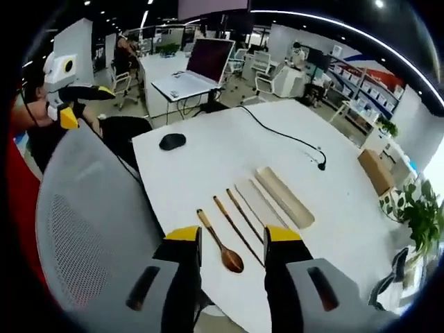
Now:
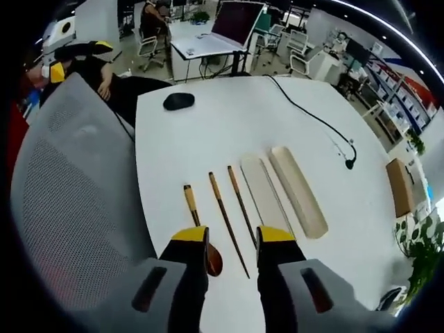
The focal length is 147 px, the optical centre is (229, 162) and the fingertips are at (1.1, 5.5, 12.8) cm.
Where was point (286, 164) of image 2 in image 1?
[270, 179]
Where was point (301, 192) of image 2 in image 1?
[286, 197]
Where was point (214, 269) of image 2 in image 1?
[239, 267]
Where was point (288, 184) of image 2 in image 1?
[275, 194]
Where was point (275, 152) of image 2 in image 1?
[260, 172]
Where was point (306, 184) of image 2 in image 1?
[289, 191]
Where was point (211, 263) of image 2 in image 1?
[235, 262]
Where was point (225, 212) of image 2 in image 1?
[234, 223]
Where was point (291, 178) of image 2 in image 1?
[276, 189]
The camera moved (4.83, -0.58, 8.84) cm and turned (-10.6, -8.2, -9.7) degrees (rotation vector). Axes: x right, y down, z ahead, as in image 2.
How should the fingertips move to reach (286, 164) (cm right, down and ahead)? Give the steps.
Same point in image 1: (270, 179)
Lens distortion: small
With the camera's turn undone = (270, 179) rotated by (10.6, 8.2, 9.7) degrees = (292, 161)
Shift in x = 292 - 286 = 6 px, too small to triangulate
Depth ≈ 33.8 cm
Right of the camera ≈ 13.8 cm
Down from the camera ≈ 0.6 cm
From the fingertips = (right, down, depth) - fingertips = (13.8, 0.6, 33.8) - (1.1, 5.5, 12.8) = (12.7, -4.9, 21.0) cm
Between the fingers? no
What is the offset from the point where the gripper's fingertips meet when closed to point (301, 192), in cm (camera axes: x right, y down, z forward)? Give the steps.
Same point in image 1: (286, 197)
Lens distortion: too large to triangulate
Depth ≈ 30.2 cm
Right of the camera ≈ 16.4 cm
Down from the camera ≈ 6.9 cm
From the fingertips = (right, down, depth) - fingertips = (16.4, 6.9, 30.2) - (1.1, 5.5, 12.8) = (15.3, 1.4, 17.4) cm
Between the fingers? no
